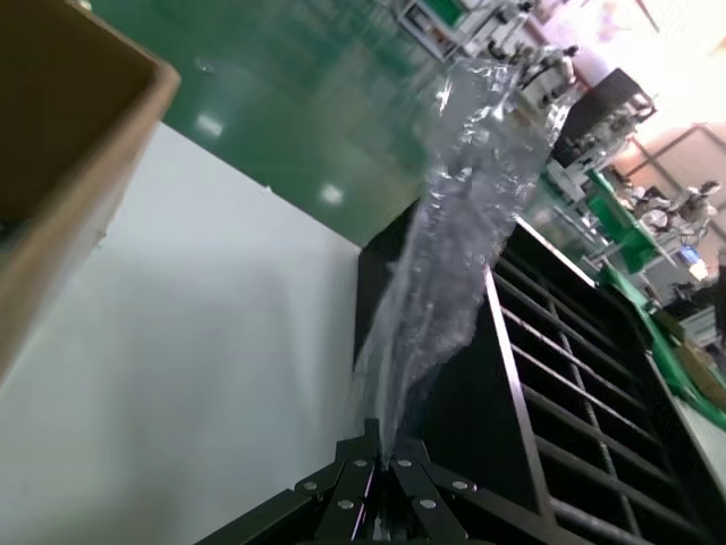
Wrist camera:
What is the distance between the camera and the spot at <182, 466>? Round it.
Answer:
26cm
From where the camera sits, does the spot at <229, 425> lie nearer than the spot at <660, 262>?
Answer:
yep
Depth reading at the spot at <108, 371>? Round it.
Answer:
26cm
Estimate how far from the lens the spot at <647, 103> is. Round it.
Answer:
646cm
quick q: the spot at <461, 31> farther from cam than the spot at <233, 317>?
Answer:
yep
What's the distance between the spot at <108, 371> and the spot at <461, 31>? Round it.
Answer:
728cm
how far away is the spot at <229, 425> from the spot at <182, 466>
Round it.
Answer:
4cm
